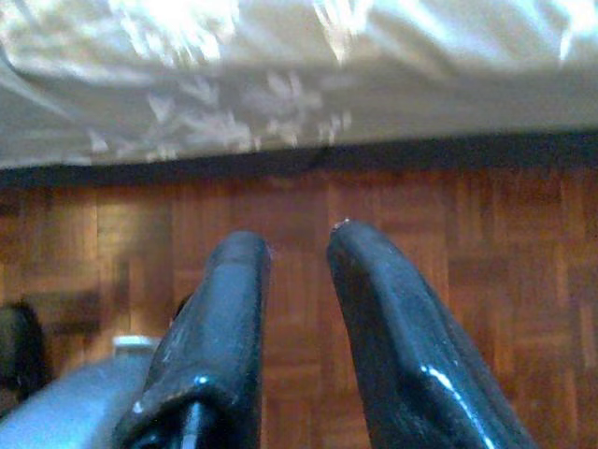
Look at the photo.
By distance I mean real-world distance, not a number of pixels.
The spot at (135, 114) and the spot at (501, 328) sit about 30.8 inches from each other.
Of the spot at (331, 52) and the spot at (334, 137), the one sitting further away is the spot at (334, 137).
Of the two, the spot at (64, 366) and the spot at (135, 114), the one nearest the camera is the spot at (135, 114).
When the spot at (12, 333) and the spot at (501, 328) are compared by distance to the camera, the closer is the spot at (12, 333).
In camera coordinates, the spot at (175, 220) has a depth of 26.4 inches.
